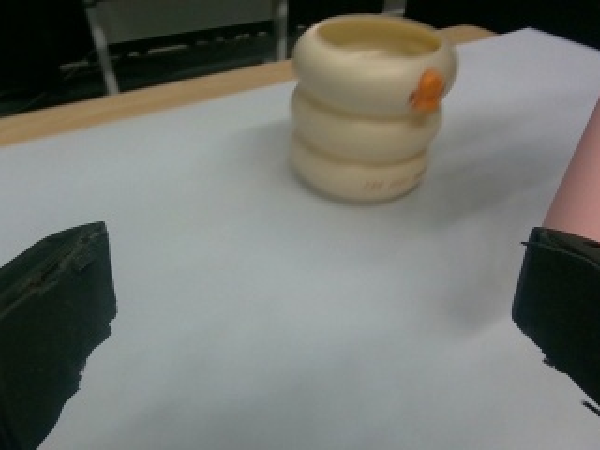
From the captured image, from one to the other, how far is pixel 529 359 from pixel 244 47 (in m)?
2.235

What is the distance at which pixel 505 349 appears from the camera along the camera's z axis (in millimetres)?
214

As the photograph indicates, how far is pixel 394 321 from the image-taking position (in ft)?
0.727

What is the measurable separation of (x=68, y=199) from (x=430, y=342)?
252 mm

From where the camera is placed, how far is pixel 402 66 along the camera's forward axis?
0.752 feet

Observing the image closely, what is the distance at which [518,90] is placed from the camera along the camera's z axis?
438 mm

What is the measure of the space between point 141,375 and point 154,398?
0.014 metres

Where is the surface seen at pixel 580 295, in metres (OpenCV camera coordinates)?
(0.050, 0.013, 0.076)

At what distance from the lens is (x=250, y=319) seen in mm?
217

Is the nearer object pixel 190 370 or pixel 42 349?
pixel 42 349

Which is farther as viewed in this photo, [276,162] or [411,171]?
[276,162]

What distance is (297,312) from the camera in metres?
0.222

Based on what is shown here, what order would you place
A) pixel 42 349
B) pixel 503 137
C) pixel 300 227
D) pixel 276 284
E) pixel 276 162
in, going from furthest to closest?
pixel 503 137, pixel 276 162, pixel 300 227, pixel 276 284, pixel 42 349

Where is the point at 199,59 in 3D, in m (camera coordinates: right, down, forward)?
(-0.514, -0.848, 2.048)

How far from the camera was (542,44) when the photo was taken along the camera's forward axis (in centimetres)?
54.0

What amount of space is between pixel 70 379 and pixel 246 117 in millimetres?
329

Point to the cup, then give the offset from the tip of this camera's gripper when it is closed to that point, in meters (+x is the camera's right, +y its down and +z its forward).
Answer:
[370,113], offset (0.038, -0.073, 0.128)

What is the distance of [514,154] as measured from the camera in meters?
0.348
